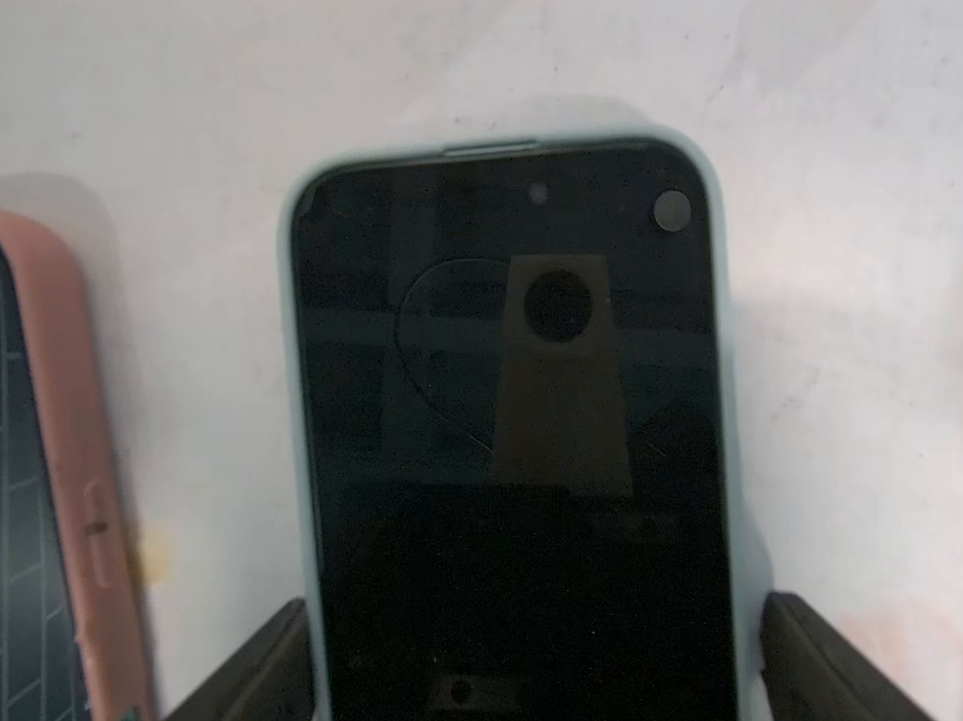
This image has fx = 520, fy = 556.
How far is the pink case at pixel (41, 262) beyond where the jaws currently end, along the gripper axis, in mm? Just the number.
21
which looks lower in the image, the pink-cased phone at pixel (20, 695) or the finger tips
the pink-cased phone at pixel (20, 695)
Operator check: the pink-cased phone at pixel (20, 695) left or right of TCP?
left
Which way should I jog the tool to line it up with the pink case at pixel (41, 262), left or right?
left
